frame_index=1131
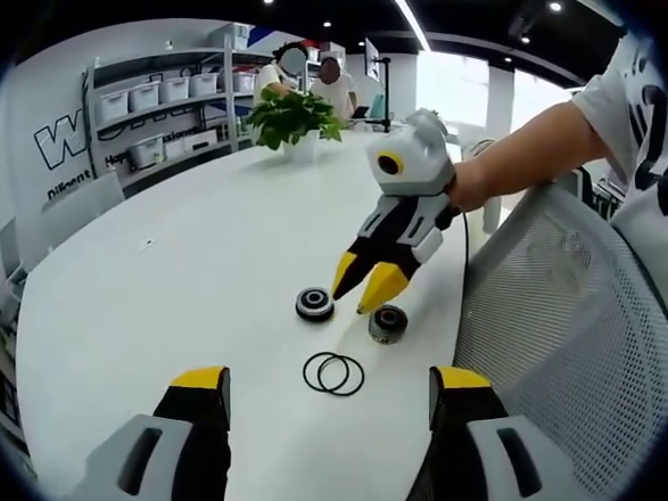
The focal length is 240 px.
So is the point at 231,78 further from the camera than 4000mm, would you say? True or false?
false
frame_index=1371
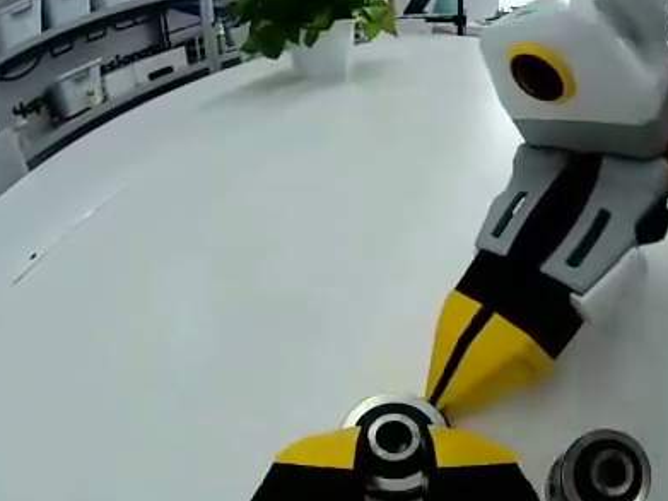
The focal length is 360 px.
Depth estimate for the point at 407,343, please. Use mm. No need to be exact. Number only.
174
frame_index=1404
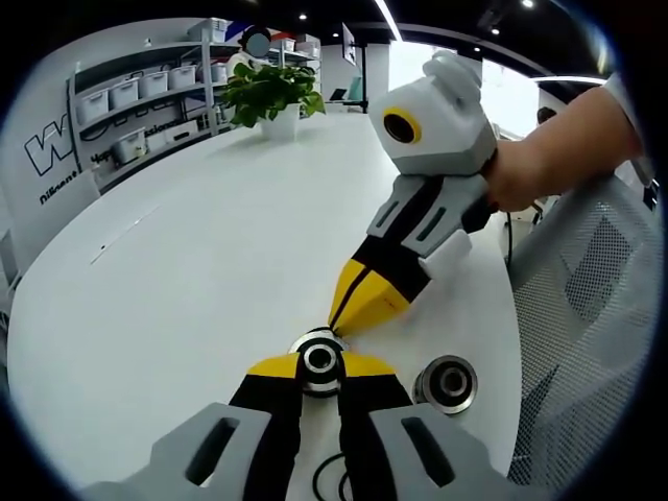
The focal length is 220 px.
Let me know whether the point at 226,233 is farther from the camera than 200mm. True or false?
true
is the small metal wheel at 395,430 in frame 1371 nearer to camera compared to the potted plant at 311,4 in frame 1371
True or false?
true
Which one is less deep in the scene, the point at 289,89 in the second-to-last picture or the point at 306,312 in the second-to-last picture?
point at 306,312 in the second-to-last picture
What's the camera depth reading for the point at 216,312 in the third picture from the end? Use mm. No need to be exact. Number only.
272
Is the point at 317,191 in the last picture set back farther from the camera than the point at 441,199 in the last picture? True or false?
true
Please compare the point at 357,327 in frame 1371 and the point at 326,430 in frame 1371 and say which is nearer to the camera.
point at 326,430 in frame 1371
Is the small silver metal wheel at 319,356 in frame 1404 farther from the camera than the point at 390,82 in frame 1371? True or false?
false
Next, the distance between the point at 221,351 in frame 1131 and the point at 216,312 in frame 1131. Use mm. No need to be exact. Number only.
61
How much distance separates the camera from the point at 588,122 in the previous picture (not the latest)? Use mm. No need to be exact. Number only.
102
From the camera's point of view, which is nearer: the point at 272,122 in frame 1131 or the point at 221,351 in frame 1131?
point at 221,351 in frame 1131
